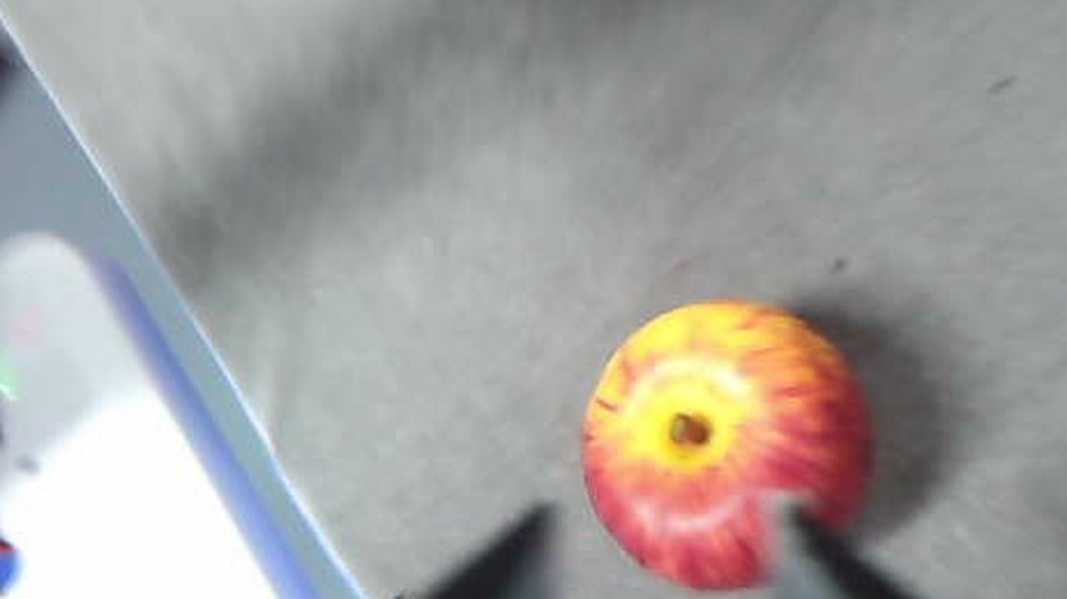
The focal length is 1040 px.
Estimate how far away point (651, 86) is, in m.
0.34
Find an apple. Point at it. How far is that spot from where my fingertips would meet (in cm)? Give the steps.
Where the fingertips would meet: at (671, 525), depth ≈ 13.4 cm
Apple: at (729, 408), depth ≈ 24.7 cm
Ahead = object depth − fingertip depth = 24.7 − 13.4 = 11.3 cm
Right of the fingertips ≈ 1.4 cm
Down from the fingertips ≈ -0.6 cm
Total distance = √(ahead² + right² + down²) = √(11.3² + 1.4² + (-0.6)²) = 11.4 cm
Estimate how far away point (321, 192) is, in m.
0.37
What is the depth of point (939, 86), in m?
0.32
